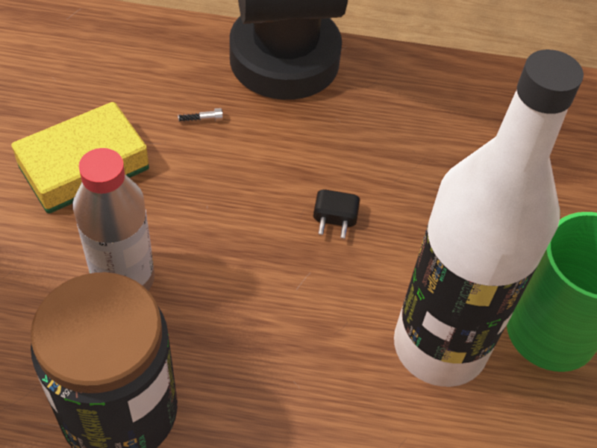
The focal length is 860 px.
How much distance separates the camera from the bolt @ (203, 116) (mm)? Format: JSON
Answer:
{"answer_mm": 801}
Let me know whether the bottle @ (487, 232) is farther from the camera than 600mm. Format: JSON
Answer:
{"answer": false}
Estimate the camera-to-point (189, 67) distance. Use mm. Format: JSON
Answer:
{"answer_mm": 849}
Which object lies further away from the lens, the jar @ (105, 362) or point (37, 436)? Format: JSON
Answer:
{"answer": "point (37, 436)"}
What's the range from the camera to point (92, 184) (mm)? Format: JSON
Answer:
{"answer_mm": 584}
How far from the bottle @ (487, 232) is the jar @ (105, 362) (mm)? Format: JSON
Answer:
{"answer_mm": 241}
